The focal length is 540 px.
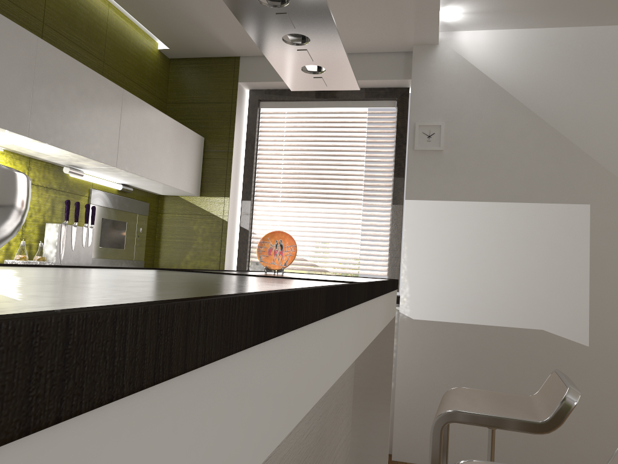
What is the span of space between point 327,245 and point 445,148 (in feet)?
3.50

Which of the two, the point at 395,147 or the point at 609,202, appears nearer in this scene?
the point at 609,202

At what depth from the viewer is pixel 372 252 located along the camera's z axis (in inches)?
149

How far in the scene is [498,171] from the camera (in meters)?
3.34

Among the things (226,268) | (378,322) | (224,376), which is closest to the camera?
(224,376)

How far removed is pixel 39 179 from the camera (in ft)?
9.08

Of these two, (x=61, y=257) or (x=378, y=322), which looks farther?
(x=61, y=257)

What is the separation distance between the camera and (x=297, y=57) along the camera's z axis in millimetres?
2108

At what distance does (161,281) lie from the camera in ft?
2.67

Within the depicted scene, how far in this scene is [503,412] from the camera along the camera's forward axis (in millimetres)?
1727

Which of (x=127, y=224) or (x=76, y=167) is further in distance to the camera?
(x=127, y=224)

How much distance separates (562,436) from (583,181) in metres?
1.52

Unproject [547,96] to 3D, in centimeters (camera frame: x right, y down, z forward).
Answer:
(148, -84, 332)

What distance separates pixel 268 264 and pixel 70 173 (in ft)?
4.23

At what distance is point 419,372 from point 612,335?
1143mm

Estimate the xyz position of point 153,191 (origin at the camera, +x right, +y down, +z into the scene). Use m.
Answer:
(-1.09, -0.29, 3.75)

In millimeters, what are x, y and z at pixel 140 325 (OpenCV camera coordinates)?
(-104, 58, 330)

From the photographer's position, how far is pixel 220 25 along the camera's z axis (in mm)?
3413

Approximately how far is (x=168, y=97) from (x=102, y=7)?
0.89 metres

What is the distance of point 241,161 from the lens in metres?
4.04

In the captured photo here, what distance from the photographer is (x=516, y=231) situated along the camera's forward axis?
3.29 m

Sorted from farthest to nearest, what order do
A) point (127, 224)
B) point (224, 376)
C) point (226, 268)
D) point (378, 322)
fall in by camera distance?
point (226, 268) > point (127, 224) > point (378, 322) > point (224, 376)

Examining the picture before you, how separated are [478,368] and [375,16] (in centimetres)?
221
